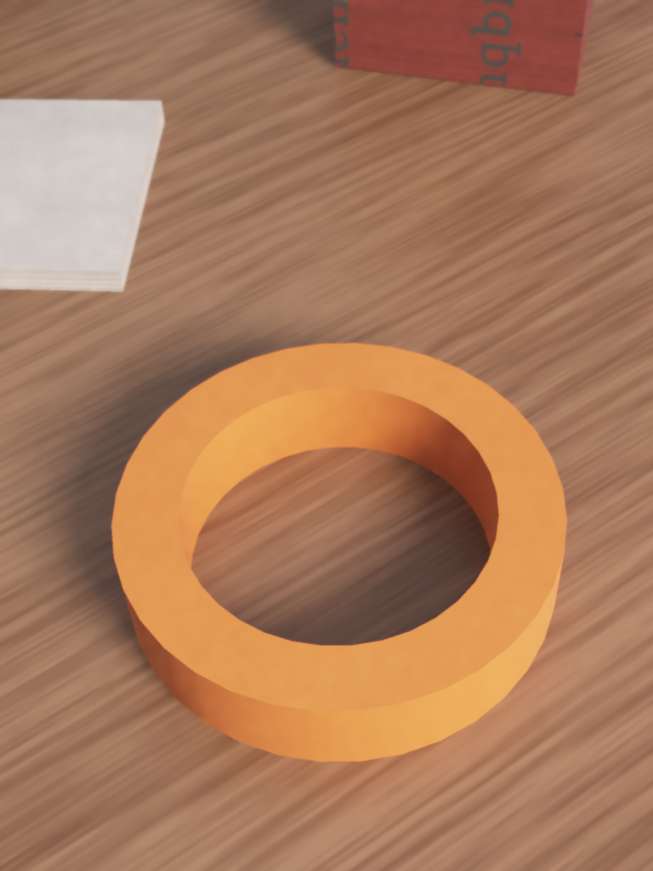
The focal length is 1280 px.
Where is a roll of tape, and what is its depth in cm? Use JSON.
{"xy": [360, 680], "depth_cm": 27.4}
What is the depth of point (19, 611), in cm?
31.6
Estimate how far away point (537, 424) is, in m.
0.349
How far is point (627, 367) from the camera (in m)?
0.361
